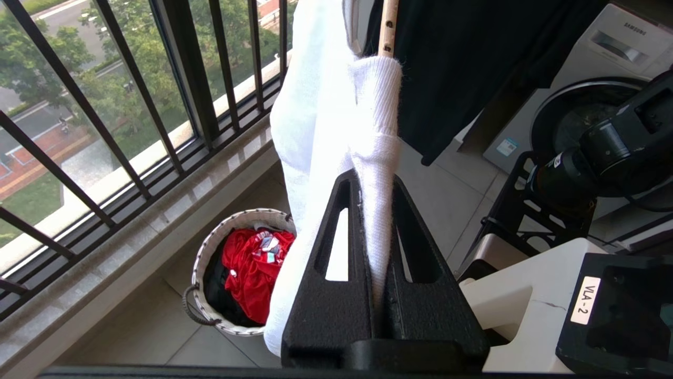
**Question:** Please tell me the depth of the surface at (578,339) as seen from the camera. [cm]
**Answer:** That's 21.2 cm.

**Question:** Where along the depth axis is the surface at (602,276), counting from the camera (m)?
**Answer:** It's roughly 0.230 m from the lens.

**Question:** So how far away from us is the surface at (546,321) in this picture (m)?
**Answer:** Close to 0.247 m.

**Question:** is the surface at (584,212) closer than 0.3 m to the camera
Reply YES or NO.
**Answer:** NO

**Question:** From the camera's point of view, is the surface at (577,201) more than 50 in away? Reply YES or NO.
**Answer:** NO

